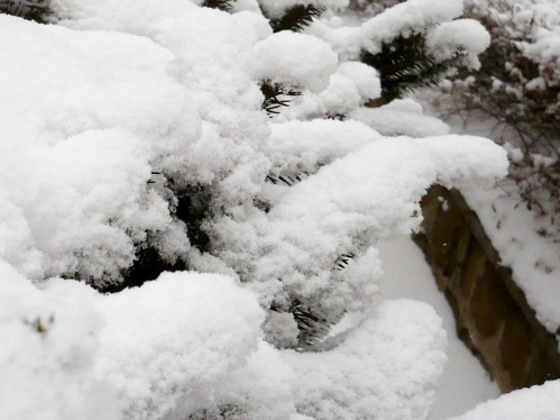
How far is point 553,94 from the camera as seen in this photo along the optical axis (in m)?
4.07

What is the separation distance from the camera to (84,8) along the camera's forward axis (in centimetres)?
155

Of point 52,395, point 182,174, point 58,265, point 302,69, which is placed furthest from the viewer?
point 302,69

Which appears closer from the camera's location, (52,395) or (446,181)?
(52,395)

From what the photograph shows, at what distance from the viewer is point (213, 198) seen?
126cm

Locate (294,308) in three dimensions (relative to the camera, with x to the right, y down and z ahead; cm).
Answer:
(3, 20, 137)

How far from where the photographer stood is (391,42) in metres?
2.30

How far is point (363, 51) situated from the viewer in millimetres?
2377

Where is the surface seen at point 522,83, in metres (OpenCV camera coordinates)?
(1.50, -0.80, 4.20)

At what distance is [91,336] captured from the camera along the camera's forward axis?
49 cm

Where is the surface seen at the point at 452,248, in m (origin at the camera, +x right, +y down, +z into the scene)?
(1.07, 0.24, 4.21)

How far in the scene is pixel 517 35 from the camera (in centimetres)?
444

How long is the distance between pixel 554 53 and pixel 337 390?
133 inches

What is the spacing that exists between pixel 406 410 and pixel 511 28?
12.9ft

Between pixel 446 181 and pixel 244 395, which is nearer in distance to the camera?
pixel 244 395

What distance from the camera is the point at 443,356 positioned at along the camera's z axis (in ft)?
4.17

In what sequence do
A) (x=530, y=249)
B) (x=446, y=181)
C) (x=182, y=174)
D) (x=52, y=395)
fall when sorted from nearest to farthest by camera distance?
(x=52, y=395), (x=182, y=174), (x=446, y=181), (x=530, y=249)

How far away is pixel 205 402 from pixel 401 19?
175cm

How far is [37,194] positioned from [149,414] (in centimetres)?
33

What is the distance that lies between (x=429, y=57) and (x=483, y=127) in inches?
95.2

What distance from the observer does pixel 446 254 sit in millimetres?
4261

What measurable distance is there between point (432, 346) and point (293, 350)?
27cm

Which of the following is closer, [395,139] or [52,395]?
[52,395]
